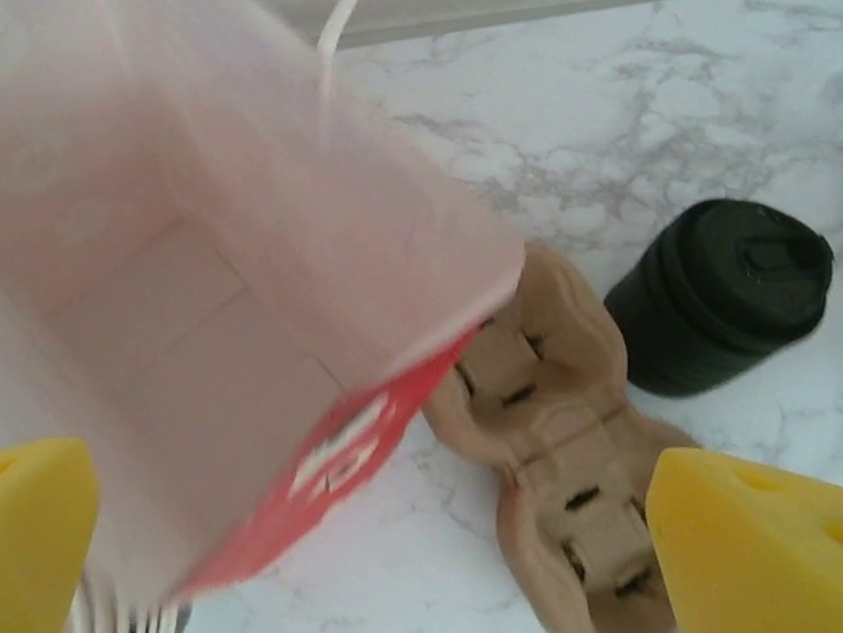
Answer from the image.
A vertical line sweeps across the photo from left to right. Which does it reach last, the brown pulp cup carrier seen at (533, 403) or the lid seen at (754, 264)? the lid
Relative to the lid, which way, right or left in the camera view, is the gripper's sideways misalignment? left
